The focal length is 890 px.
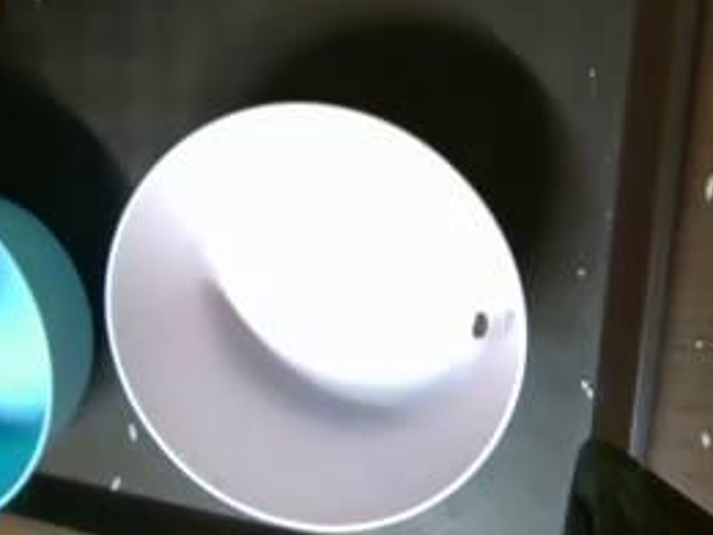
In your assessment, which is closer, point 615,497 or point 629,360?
point 615,497

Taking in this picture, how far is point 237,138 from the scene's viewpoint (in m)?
0.246

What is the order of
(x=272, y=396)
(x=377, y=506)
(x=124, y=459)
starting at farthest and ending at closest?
(x=124, y=459), (x=272, y=396), (x=377, y=506)

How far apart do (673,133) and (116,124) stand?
6.92 inches

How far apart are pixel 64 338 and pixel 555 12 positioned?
18.7 cm

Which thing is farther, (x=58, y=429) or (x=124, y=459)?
(x=124, y=459)

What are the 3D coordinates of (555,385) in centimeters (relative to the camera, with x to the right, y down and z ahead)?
(5.9, 3.5, 28.0)

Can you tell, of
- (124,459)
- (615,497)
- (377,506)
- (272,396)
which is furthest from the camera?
(124,459)

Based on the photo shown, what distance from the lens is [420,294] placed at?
281 millimetres

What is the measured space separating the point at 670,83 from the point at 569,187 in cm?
4.0

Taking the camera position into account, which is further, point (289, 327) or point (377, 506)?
point (289, 327)

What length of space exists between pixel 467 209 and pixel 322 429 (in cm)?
8.5

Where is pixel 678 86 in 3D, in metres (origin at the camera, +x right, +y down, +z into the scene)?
(0.089, -0.051, 0.253)

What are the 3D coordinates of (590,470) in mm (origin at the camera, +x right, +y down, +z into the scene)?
(23, 20, 92)

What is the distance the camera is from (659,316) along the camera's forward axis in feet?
0.880

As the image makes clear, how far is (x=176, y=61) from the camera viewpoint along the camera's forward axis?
0.287m

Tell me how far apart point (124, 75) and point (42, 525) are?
0.570ft

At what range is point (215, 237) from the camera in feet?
0.931

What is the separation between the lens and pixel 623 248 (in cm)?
26.6

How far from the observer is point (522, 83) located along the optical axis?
26.3 centimetres

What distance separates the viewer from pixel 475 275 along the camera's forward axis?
0.274 m

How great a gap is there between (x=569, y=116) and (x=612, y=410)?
3.47 inches

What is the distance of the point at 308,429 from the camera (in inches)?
11.28
